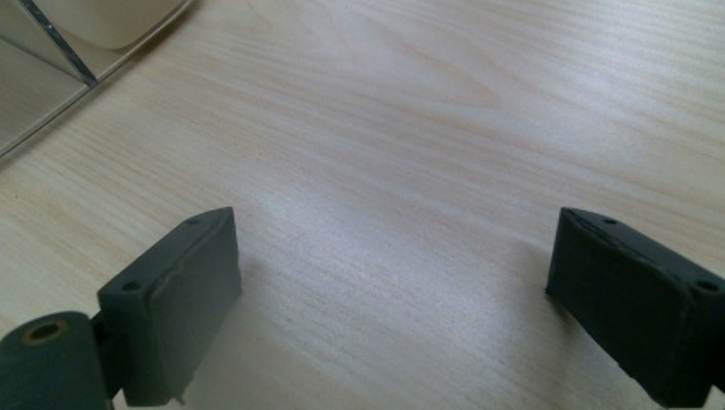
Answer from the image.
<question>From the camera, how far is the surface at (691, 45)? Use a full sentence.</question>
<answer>The range from the camera to the surface at (691, 45) is 16.5 cm.</answer>
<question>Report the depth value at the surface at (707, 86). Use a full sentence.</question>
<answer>The range from the camera to the surface at (707, 86) is 15.3 cm.</answer>
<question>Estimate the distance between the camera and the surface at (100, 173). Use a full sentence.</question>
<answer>From the lens, the surface at (100, 173) is about 15.6 cm away.</answer>
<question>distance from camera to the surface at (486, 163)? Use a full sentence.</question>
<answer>The distance between the lens and the surface at (486, 163) is 14.3 cm.</answer>
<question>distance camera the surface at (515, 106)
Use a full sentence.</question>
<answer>The surface at (515, 106) lies at roughly 15.4 cm from the camera.</answer>
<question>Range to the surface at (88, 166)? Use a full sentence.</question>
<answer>Looking through the camera, the surface at (88, 166) is about 15.8 cm away.</answer>
